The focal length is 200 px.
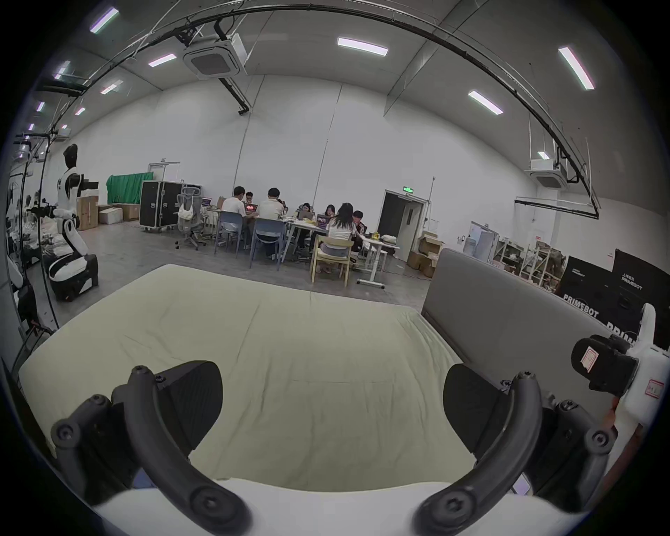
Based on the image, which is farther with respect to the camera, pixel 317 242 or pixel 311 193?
pixel 311 193

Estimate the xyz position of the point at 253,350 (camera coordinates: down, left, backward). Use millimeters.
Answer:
(322, 322, -695)

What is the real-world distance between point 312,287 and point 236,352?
212.0 centimetres

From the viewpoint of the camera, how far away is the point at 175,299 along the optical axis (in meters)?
0.833

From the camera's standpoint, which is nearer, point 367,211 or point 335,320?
point 335,320

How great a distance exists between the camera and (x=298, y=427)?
43.3 centimetres

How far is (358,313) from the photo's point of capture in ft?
3.986

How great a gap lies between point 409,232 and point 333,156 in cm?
369.9

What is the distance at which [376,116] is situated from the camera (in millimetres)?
5054

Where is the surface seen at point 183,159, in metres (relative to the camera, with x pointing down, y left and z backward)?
(-3.786, 5.256, -4.841)

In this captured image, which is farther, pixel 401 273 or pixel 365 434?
pixel 401 273

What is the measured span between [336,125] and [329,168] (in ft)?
4.836

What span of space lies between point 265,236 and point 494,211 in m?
8.649

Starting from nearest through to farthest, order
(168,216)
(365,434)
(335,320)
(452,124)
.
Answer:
(365,434), (335,320), (168,216), (452,124)

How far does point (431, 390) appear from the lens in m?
0.642

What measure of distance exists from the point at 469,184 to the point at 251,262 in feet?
25.198

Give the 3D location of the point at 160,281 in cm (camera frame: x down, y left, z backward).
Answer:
(8.1, 112.1, -94.9)

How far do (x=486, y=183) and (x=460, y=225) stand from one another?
2318 mm

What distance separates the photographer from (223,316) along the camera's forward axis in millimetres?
843

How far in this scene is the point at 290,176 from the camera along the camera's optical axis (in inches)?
215.15

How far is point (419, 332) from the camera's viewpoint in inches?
43.19

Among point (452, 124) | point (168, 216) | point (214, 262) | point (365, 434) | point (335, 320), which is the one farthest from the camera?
point (452, 124)

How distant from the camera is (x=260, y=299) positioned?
3.616ft
